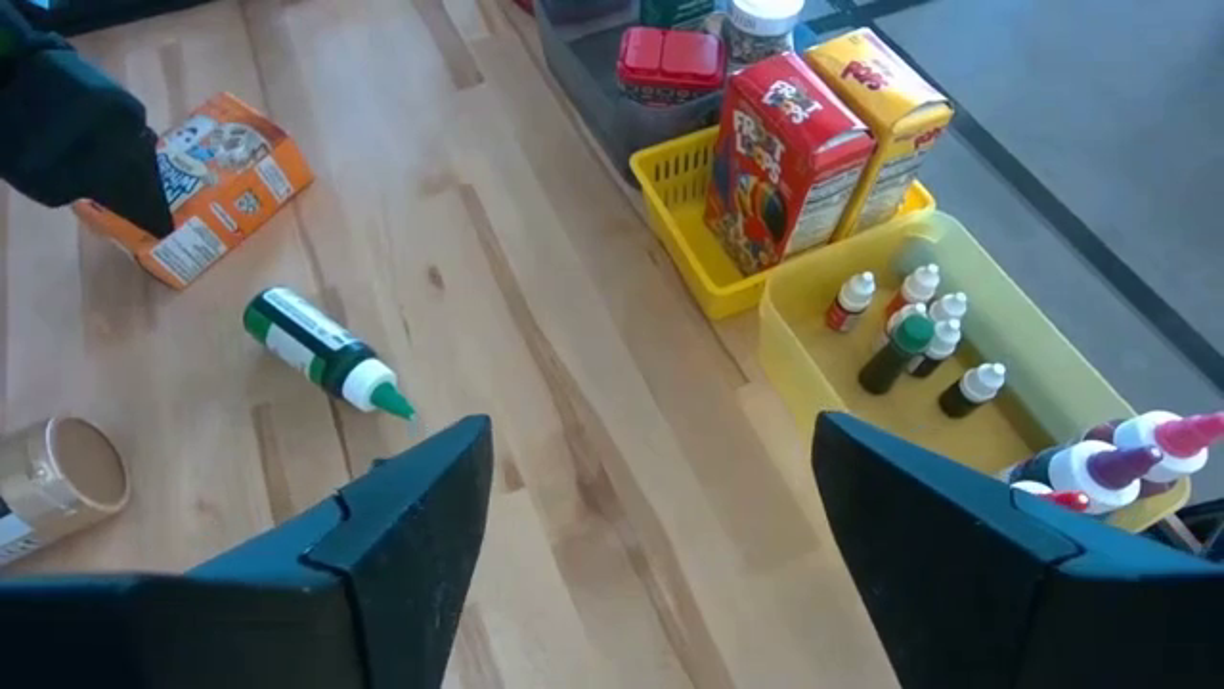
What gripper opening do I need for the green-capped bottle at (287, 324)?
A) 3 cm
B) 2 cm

A)

